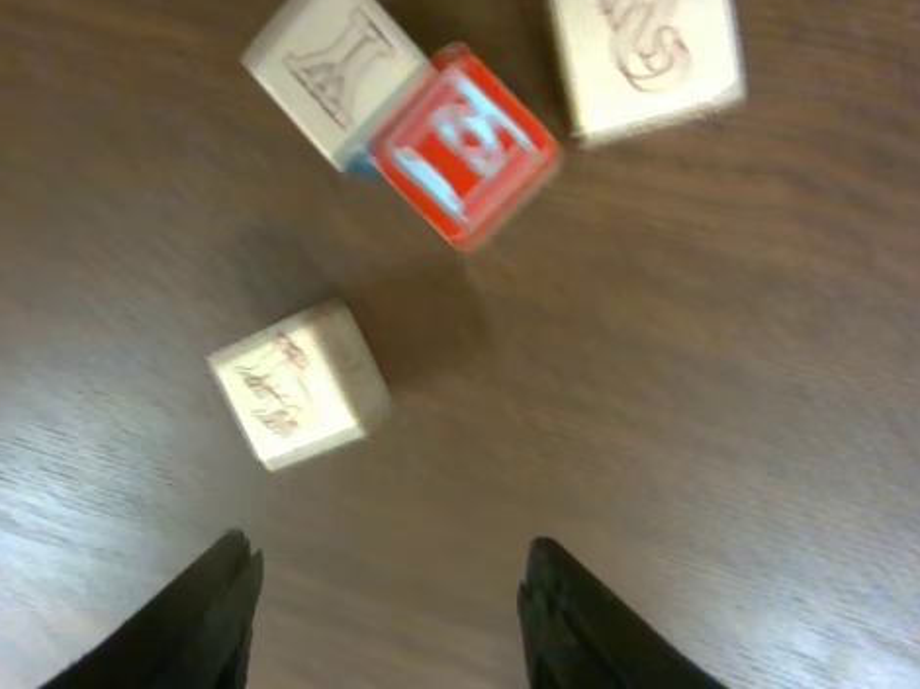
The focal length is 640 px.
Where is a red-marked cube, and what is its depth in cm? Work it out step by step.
Pixel: (466, 153)
Edge pixels: (411, 98), (518, 205)
Apparent span = sqrt((518 - 411)**2 + (205 - 98)**2) = 151 px
Physical span ~ 3.2 cm
Distance = focal length * physical span / apparent span = 640 * 3.2 / 151 = 13.6 cm
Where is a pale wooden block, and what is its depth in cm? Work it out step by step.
Pixel: (298, 374)
Edge pixels: (237, 419), (370, 357)
Apparent span = sqrt((370 - 237)**2 + (419 - 357)**2) = 147 px
Physical span ~ 3.8 cm
Distance = focal length * physical span / apparent span = 640 * 3.8 / 147 = 16.5 cm
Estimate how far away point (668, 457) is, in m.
0.165
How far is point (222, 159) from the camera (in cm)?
17.8
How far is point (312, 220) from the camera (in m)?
0.175
